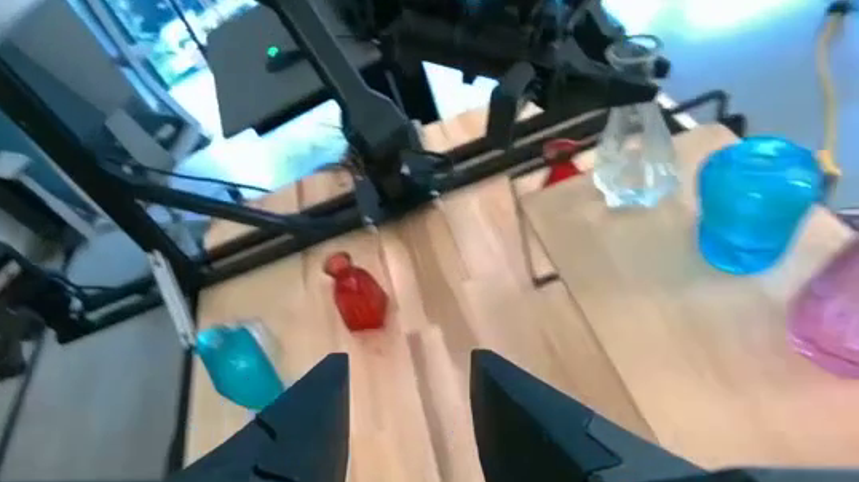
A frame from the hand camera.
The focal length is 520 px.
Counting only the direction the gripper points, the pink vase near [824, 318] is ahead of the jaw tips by 7.7 in.
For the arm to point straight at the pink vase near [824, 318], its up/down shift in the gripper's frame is 3.0 in down.
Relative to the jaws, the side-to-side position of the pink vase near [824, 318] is 10.9 in right.
